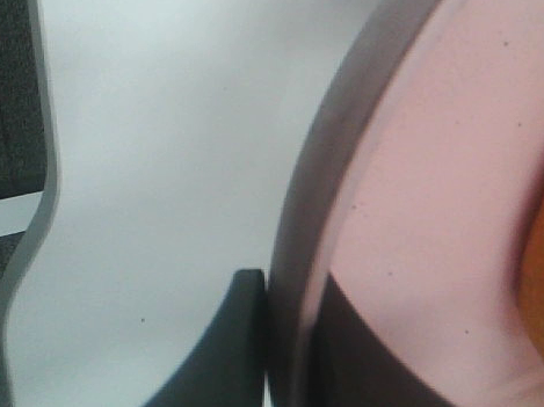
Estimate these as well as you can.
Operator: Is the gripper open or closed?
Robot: It looks closed.
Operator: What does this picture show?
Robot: A blurry close-up shows a pink, dark-rimmed round object with something orange at the right edge, over a pale grey surface, with dark gripper tips at the bottom.
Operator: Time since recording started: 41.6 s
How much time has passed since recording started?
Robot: 41.6 seconds have passed since recording started.
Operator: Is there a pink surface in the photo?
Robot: Yes, there is.
Operator: What's the distance to the spot @ (x=442, y=190) from the camera position? (in cm)
Robot: 12.7
